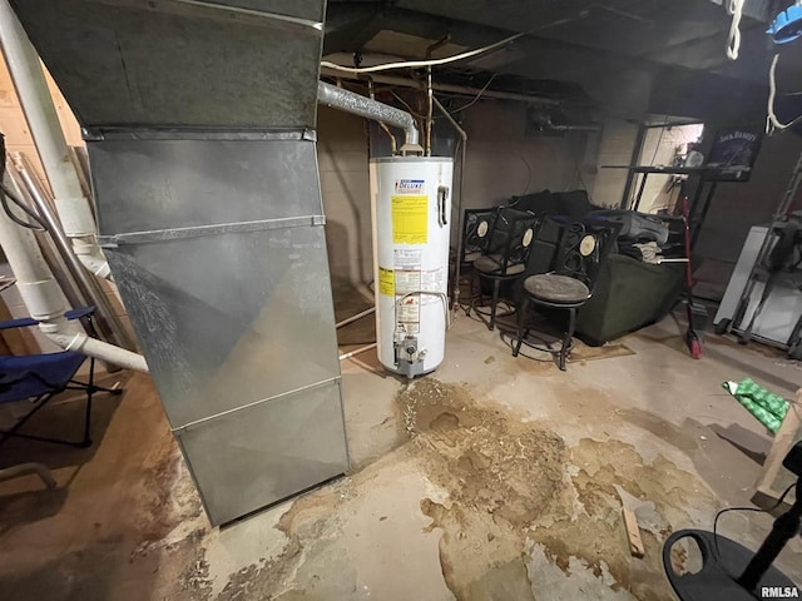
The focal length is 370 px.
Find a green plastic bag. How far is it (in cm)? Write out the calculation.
Location: (760, 402)
Endpoints: (724, 382), (782, 420)
Size in the image = sqrt((782 - 724)^2 + (420 - 382)^2) = 69 px
Real size ≈ 41.1 cm
Distance from the camera = focal length * real size / size in the image = 370 * 41.1 / 69 = 220.4 cm
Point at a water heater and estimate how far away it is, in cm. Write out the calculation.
Location: (410, 259)
Endpoints: (410, 377), (412, 157)
Size in the image = sqrt((412 - 410)^2 + (377 - 157)^2) = 220 px
Real size ≈ 140.2 cm
Distance from the camera = focal length * real size / size in the image = 370 * 140.2 / 220 = 235.8 cm
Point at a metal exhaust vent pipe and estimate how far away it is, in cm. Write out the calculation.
Location: (371, 112)
Endpoints: (317, 85), (422, 148)
Size in the image = sqrt((422 - 317)^2 + (148 - 85)^2) = 122 px
Real size ≈ 61.0 cm
Distance from the camera = focal length * real size / size in the image = 370 * 61.0 / 122 = 185.0 cm
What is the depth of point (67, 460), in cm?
218.3
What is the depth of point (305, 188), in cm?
149.3
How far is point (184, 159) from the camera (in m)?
1.33
